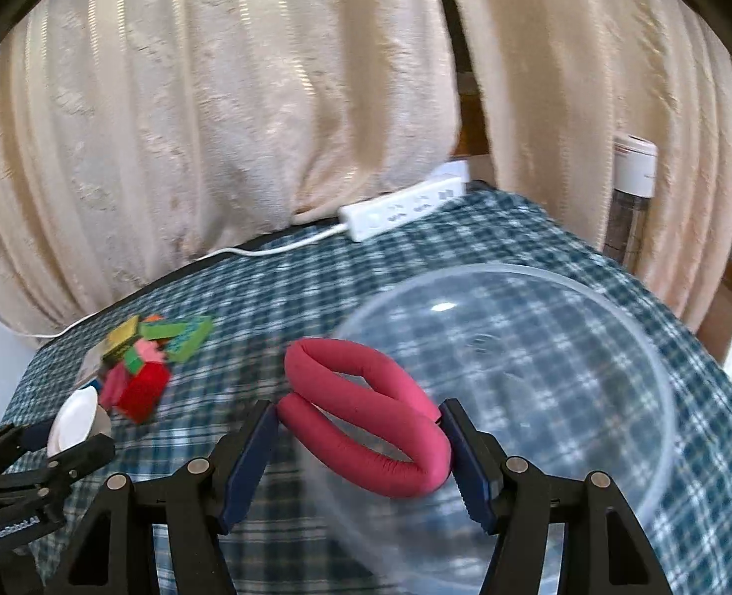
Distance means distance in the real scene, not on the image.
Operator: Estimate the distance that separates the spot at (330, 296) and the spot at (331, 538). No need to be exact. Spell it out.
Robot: twenty-two centimetres
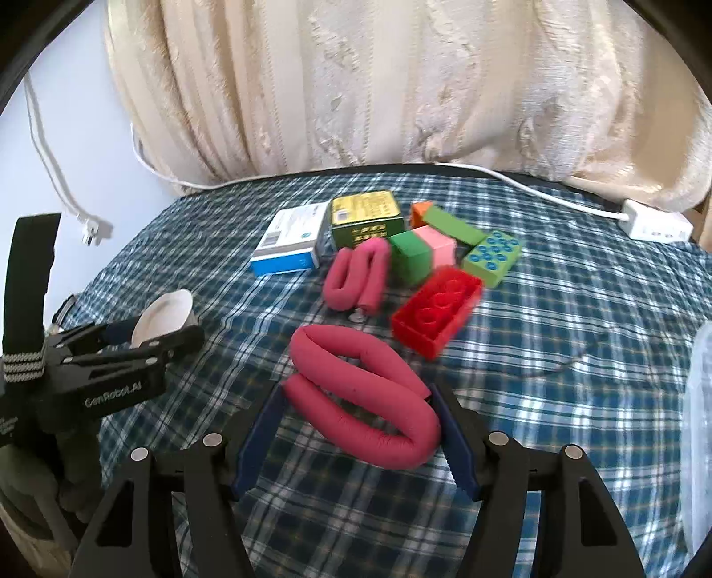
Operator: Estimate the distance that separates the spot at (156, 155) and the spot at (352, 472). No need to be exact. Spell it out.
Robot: seventy-three centimetres
